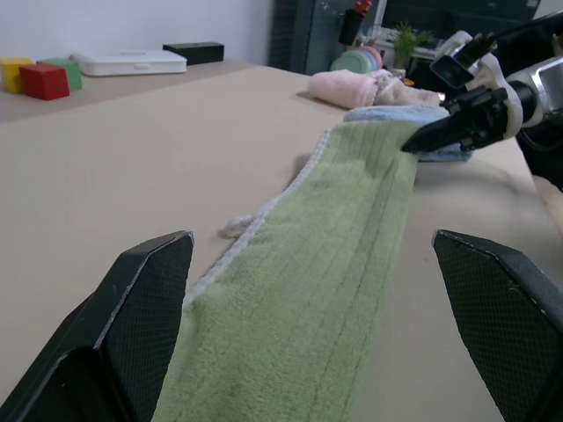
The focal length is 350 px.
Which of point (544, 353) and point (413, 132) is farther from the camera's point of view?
point (413, 132)

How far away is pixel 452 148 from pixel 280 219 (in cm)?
30.0

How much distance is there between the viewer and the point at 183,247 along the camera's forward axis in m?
0.10

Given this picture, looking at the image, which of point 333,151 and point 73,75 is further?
point 73,75

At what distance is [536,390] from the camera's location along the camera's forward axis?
2.42 inches

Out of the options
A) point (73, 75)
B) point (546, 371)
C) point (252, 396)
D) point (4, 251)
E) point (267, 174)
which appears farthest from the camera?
point (73, 75)

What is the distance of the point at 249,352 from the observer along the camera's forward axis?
6.32 inches

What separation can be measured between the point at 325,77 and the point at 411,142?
32.9cm

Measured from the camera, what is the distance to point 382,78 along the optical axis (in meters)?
0.62

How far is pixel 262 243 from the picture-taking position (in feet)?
0.77

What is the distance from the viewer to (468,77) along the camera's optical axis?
0.35 m

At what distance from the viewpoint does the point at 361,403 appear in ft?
0.51

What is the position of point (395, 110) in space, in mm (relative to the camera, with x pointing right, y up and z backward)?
(151, 142, -461)

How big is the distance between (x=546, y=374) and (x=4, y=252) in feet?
0.85

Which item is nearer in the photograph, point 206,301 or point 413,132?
point 206,301

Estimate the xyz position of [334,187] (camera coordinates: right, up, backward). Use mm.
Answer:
(48, 26, -320)

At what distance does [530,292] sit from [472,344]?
2.4 centimetres

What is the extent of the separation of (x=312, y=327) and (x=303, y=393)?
37 millimetres

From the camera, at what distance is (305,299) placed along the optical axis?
0.647 ft

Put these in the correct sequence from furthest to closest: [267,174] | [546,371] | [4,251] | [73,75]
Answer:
1. [73,75]
2. [267,174]
3. [4,251]
4. [546,371]

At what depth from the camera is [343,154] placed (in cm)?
37.0

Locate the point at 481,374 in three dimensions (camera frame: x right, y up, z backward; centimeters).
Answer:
(4.5, -3.6, -7.7)
